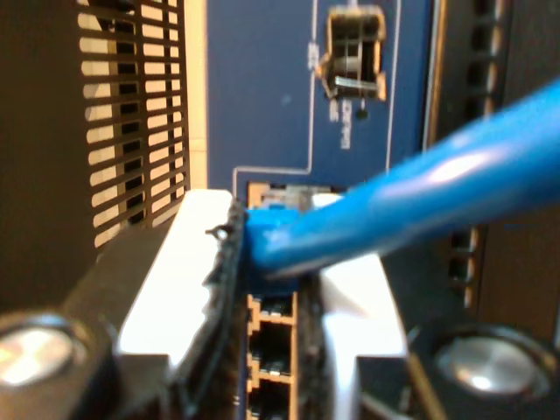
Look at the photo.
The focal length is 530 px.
[request] I want to know how far the surface at <404, 148> is from the camera. Give it in centimetres. Digits only.
[reply] 10.3
[request] depth of the surface at <260, 325>
Give it in centimetres. Digits only.
[reply] 11.8
[request] Judging by depth only, is the surface at <262, 111> nearer to the viewer than the surface at <117, 28>? Return a boolean.
[reply] true
[request] Find the distance between the surface at <209, 269> and the camera. Give it in centimetres. Digits only.
[reply] 8.1
[request] How far does the camera sit from the surface at <30, 268>? Give it in centimetres. Digits only.
[reply] 29.5
[request] Q: distance between the surface at <262, 111> and the surface at <30, 268>? Give it in centimetres. Digits only.
[reply] 23.8
